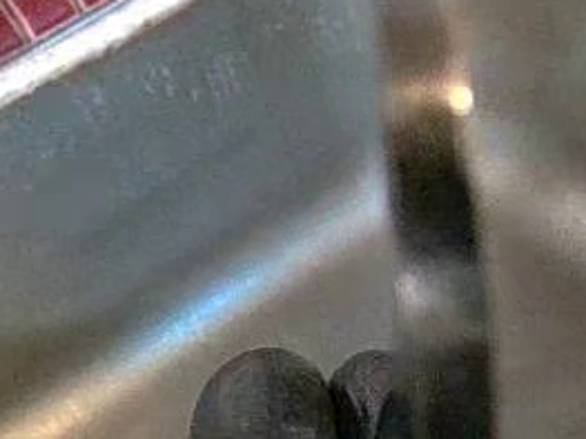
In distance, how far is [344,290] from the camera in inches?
14.84

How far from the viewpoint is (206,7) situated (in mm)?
309

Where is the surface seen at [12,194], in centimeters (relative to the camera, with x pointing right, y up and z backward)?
(-9.6, 0.8, -30.7)

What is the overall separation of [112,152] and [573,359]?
18.4 centimetres

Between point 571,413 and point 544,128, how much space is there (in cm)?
11.1

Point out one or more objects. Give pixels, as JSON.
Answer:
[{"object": "thin metal utensil", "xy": [426, 161]}]

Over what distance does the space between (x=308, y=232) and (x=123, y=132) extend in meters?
0.098

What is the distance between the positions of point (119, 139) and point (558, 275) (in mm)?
176

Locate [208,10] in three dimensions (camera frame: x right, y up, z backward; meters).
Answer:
(-0.028, 0.069, -0.310)

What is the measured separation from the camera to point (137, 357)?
365 millimetres

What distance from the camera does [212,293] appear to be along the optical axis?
37.2cm

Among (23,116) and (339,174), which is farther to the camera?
(339,174)

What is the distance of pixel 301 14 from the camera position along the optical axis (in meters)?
0.327

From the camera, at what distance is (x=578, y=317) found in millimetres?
345

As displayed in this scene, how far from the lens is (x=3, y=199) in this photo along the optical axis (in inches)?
12.04

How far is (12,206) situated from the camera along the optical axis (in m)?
0.309

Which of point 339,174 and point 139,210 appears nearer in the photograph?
point 139,210
